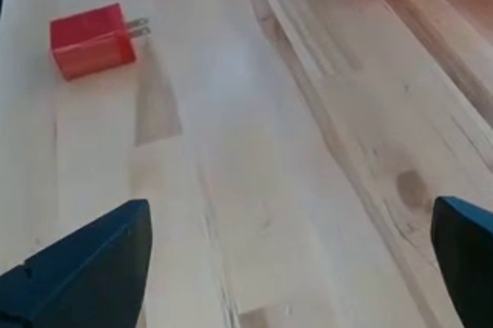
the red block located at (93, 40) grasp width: 6 centimetres
